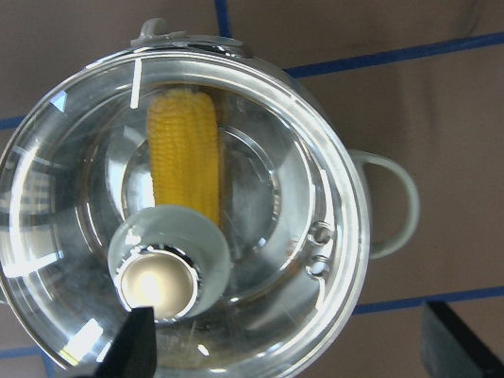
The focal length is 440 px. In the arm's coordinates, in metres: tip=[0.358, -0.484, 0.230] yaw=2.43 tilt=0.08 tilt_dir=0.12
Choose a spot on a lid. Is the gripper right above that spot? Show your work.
Lid: pixel (205, 131)
Spot straight below the gripper: (281, 192)
Offset right in the image: about -0.051 m
Offset up in the image: about 0.051 m
Image right, in the arm's axes = (cos(yaw), sin(yaw)) = (cos(2.43), sin(2.43)) = (-0.757, 0.653)
Image up, in the arm's axes = (-sin(yaw), cos(yaw)) = (-0.653, -0.757)
Move = offset right * image right + offset up * image up = -0.051 * (-0.757, 0.653) + 0.051 * (-0.653, -0.757) = (0.005, -0.072) m
Goal = tip + move = (0.358, -0.484) + (0.005, -0.072) = (0.363, -0.556) m
Distance to move = sqrt(0.005^2 + (-0.072)^2) = 0.072 m
Lined up (within 0.02 m)? 0.072 >= 0.02, so no
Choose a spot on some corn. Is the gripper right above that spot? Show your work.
Corn: pixel (181, 117)
Spot straight below the gripper: (281, 192)
Offset right in the image: about -0.066 m
Offset up in the image: about 0.061 m
Image right, in the arm's axes = (cos(yaw), sin(yaw)) = (cos(2.43), sin(2.43)) = (-0.757, 0.653)
Image up, in the arm's axes = (-sin(yaw), cos(yaw)) = (-0.653, -0.757)
Move = offset right * image right + offset up * image up = -0.066 * (-0.757, 0.653) + 0.061 * (-0.653, -0.757) = (0.010, -0.089) m
Goal = tip + move = (0.358, -0.484) + (0.010, -0.089) = (0.368, -0.573) m
Distance to move = sqrt(0.010^2 + (-0.089)^2) = 0.090 m
Lined up (within 0.02 m)? 0.090 >= 0.02, so no
